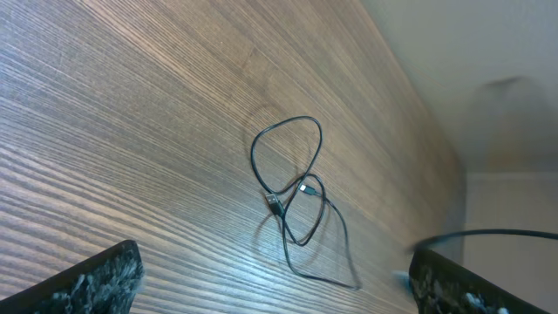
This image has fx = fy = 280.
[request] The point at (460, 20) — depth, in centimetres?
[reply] ~54.5 cm
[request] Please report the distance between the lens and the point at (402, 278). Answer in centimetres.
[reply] ~59.1 cm
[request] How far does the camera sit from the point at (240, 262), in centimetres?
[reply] ~31.3 cm
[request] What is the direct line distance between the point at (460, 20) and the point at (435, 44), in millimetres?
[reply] ~69 mm
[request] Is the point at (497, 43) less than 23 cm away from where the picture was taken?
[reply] no
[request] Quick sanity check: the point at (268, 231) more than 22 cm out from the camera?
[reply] yes
